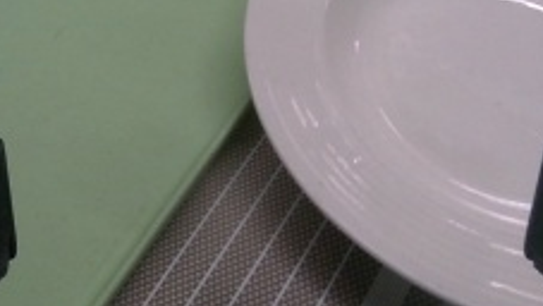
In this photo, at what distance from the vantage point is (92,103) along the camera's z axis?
22.0cm

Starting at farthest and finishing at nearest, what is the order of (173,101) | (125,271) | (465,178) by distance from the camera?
(173,101) → (465,178) → (125,271)

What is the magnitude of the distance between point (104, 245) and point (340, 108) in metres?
0.101

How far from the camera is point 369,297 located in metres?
0.186

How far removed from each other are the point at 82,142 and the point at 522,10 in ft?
0.648

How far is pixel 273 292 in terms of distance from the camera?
0.186 metres

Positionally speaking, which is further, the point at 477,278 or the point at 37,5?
the point at 37,5

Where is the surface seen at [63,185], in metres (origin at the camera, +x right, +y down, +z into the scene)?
(-0.084, 0.013, 0.203)

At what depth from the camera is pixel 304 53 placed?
195mm

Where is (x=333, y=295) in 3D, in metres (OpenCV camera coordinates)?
(0.021, 0.049, 0.186)

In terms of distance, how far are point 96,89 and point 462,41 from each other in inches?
6.25

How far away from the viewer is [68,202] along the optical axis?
0.655ft

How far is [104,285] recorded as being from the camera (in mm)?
185

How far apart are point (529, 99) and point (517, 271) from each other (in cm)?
8.5

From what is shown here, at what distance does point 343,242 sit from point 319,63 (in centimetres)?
6.6

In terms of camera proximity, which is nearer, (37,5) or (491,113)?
(491,113)

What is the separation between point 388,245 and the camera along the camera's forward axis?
0.159m

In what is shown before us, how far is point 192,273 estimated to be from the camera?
0.187m

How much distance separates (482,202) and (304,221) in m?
0.063

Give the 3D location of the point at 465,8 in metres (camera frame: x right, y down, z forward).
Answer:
(0.084, -0.064, 0.233)

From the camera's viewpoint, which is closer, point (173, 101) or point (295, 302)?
point (295, 302)

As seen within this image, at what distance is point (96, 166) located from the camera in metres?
0.207

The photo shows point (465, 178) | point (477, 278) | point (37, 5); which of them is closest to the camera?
point (477, 278)
